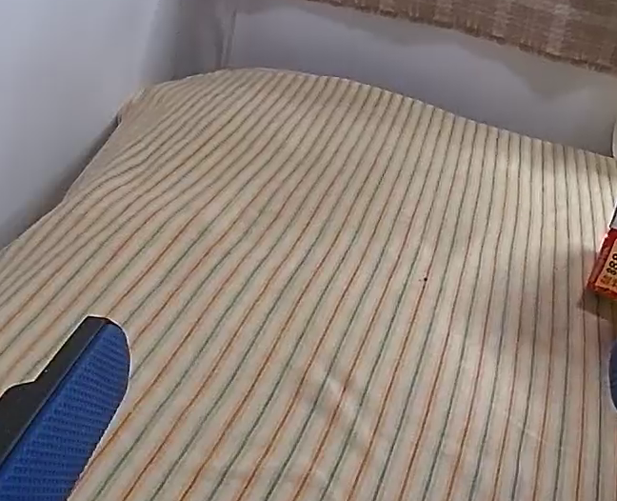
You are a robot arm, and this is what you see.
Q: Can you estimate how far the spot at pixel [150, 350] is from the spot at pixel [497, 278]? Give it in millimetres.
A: 189
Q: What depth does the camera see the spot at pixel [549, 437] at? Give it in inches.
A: 9.5
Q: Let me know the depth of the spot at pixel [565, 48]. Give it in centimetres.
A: 42.8
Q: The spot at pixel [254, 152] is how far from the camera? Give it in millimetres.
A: 387
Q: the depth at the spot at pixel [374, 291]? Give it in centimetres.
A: 30.0
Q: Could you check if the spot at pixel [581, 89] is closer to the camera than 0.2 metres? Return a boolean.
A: false
